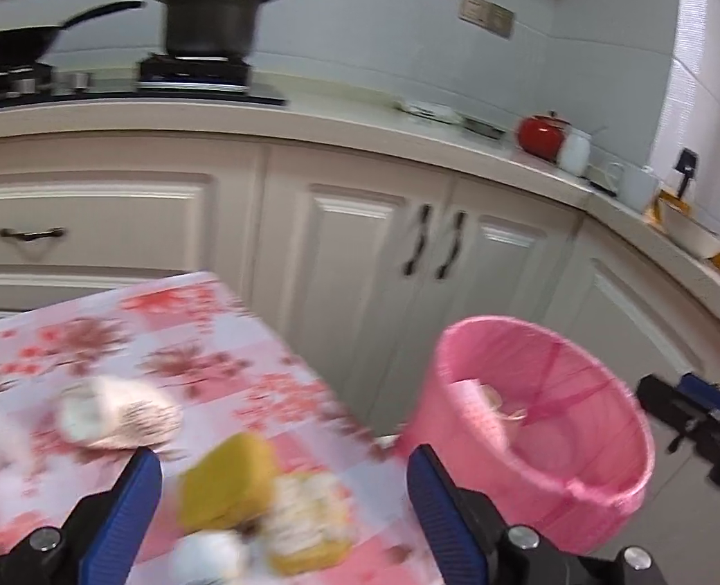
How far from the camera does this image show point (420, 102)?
1.05m

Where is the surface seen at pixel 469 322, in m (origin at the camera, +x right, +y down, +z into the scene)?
(0.109, 0.027, 0.412)

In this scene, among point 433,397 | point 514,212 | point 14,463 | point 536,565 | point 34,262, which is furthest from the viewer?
point 514,212

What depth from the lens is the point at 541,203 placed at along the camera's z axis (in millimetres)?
713

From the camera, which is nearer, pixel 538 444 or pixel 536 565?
pixel 536 565

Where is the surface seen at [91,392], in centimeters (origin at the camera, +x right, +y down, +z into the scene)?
(-17.7, 6.4, 23.6)

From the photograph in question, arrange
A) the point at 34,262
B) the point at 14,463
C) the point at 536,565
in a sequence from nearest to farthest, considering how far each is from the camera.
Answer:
the point at 536,565
the point at 14,463
the point at 34,262

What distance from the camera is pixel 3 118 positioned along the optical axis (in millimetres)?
407

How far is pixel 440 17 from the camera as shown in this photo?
3.342 ft

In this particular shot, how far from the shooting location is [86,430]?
23.4 cm

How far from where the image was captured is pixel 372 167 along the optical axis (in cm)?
62.2

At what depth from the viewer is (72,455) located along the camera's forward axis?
0.792 feet

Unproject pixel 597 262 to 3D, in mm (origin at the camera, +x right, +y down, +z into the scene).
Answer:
(447, -67, 710)

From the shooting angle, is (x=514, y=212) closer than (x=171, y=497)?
No

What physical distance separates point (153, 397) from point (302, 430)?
12.2cm

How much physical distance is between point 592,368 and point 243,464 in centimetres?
37.8

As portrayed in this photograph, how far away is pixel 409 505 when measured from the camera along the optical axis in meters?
0.29

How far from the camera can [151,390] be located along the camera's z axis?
281 mm

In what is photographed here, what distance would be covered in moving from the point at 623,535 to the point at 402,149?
71.0 cm

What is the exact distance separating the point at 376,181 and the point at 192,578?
57.2cm

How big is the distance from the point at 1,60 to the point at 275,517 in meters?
0.95

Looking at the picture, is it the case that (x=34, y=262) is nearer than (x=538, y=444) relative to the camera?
No

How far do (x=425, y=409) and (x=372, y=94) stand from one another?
99.7cm
